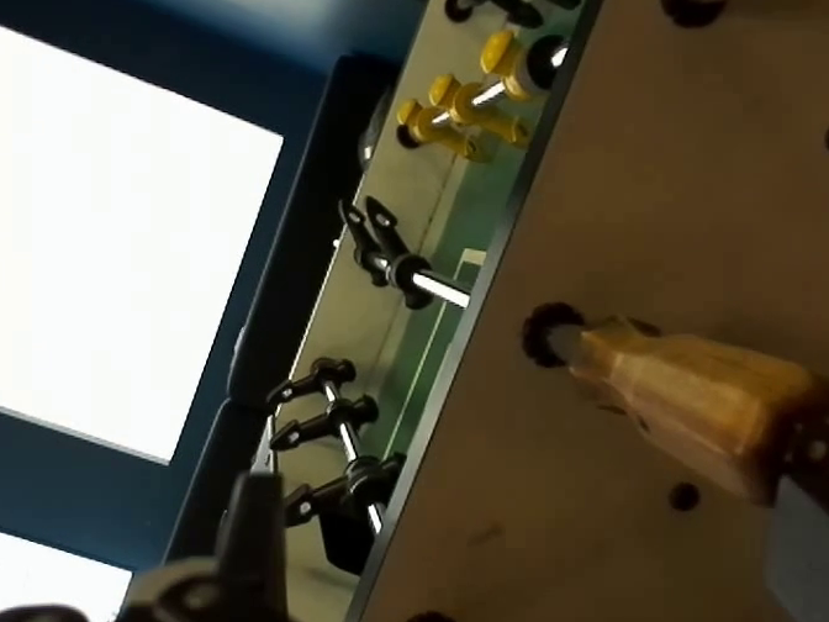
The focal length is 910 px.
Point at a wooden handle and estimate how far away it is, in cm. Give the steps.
Pixel: (745, 416)
Opposite edges: (694, 469), (747, 350)
Apparent size = √((747 − 694)² + (469 − 350)²) = 130 px
True size ≈ 3.2 cm
Distance from the camera = focal length × true size / apparent size = 910 × 3.2 / 130 = 22.4 cm
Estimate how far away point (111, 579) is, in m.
4.24
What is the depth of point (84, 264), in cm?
394.2
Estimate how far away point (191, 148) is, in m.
3.88
